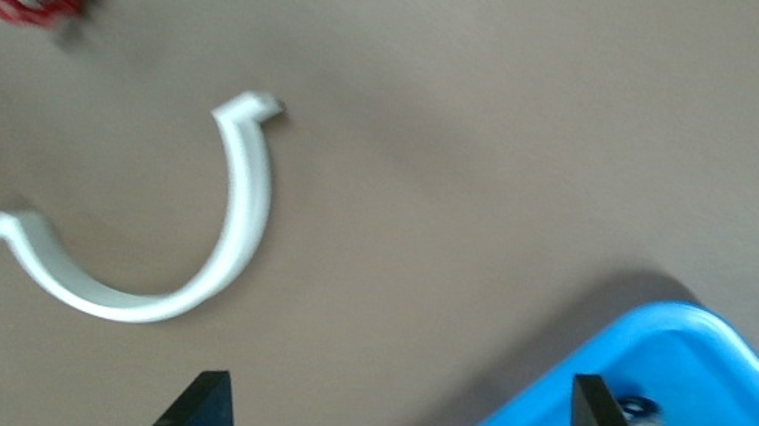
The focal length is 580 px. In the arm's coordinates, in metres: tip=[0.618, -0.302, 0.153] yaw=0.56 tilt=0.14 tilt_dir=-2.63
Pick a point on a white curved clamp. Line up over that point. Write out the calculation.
White curved clamp: pixel (27, 233)
Spot straight below the gripper: (460, 275)
Gap right in the picture ≈ -0.258 m
Gap up in the picture ≈ 0.026 m
Picture right, in the arm's axes = (cos(yaw), sin(yaw)) = (cos(0.56), sin(0.56)) = (0.847, 0.531)
Picture up, in the arm's axes = (-sin(yaw), cos(yaw)) = (-0.531, 0.847)
Move = gap right × picture right + gap up × picture up = -0.258 × (0.847, 0.531) + 0.026 × (-0.531, 0.847) = (-0.232, -0.115) m
New position = tip + move = (0.618, -0.302) + (-0.232, -0.115) = (0.386, -0.417) m
Distance to move = √((-0.232)² + (-0.115)²) = 0.259 m
Already lined up (within 0.02 m)? 0.259 ≥ 0.02, so no
